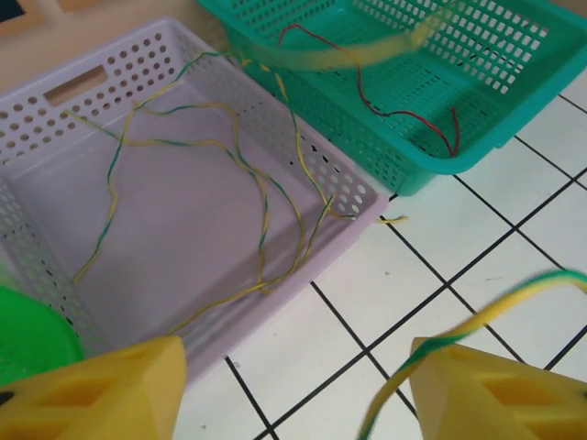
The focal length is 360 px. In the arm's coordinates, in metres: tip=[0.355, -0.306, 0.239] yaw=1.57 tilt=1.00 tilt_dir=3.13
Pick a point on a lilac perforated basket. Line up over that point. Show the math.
Lilac perforated basket: at (54, 92)
Going straight down, the gripper lands at: (291, 410)
Gap right in the picture ≈ -0.248 m
Gap up in the picture ≈ 0.289 m
Picture right, in the arm's axes = (cos(yaw), sin(yaw)) = (cos(1.57), sin(1.57)) = (0.001, 1.000)
Picture up, in the arm's axes = (-sin(yaw), cos(yaw)) = (-1.000, 0.001)
Move = gap right · picture right + gap up · picture up = -0.248 · (0.001, 1.000) + 0.289 · (-1.000, 0.001) = (-0.289, -0.248) m
New position = tip + move = (0.355, -0.306) + (-0.289, -0.248) = (0.066, -0.554) m
Distance to move = √((-0.289)² + (-0.248)²) = 0.381 m
Already lined up (within 0.02 m)? 0.381 ≥ 0.02, so no
